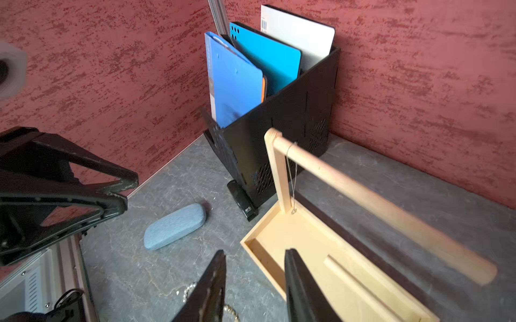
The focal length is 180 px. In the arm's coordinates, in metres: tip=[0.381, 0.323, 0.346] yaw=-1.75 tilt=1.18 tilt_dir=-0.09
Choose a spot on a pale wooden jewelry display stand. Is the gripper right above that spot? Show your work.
Pale wooden jewelry display stand: pixel (364, 295)
Going straight down, the gripper lands at: (292, 307)
Error right in the picture ≈ 0.095 m
Error up in the picture ≈ 0.003 m
Picture right, in the arm's axes = (cos(yaw), sin(yaw)) = (cos(-1.75), sin(-1.75)) = (-0.178, -0.984)
Picture up, in the arm's axes = (-sin(yaw), cos(yaw)) = (0.984, -0.178)
Move = error right × picture right + error up × picture up = 0.095 × (-0.178, -0.984) + 0.003 × (0.984, -0.178) = (-0.014, -0.094) m
New position = tip + move = (0.381, 0.323) + (-0.014, -0.094) = (0.367, 0.229) m
Distance to move = √((-0.014)² + (-0.094)²) = 0.095 m
Lined up (within 0.02 m)? 0.095 ≥ 0.02, so no
